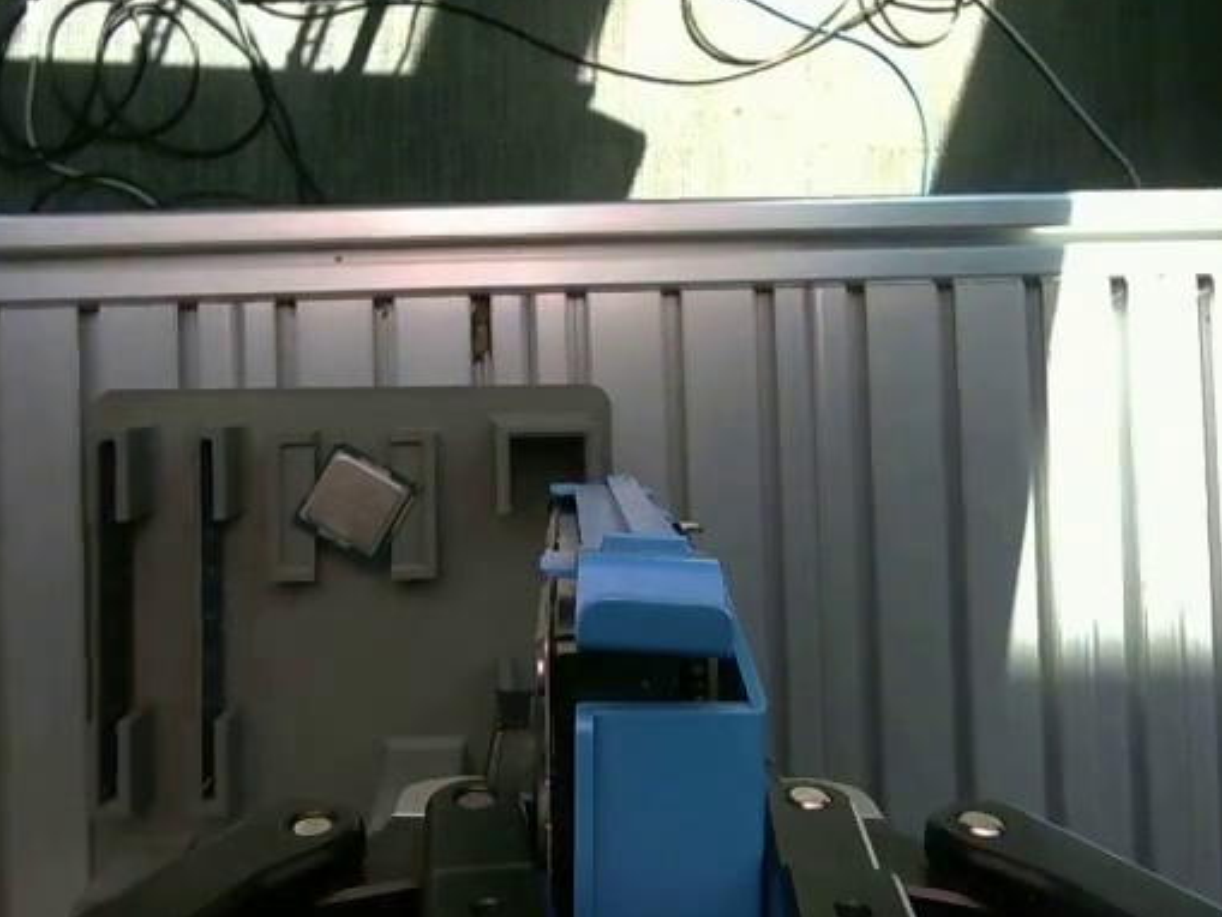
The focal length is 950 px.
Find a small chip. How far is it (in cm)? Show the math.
Pixel: (358, 500)
Opposite edges: (317, 481), (394, 527)
Size in the image = √((394 − 317)² + (527 − 481)²) = 90 px
True size ≈ 3.4 cm
Distance = focal length × true size / size in the image = 950 × 3.4 / 90 = 35.9 cm
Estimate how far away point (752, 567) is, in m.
0.400
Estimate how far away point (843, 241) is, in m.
0.410
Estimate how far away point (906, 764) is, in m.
0.402
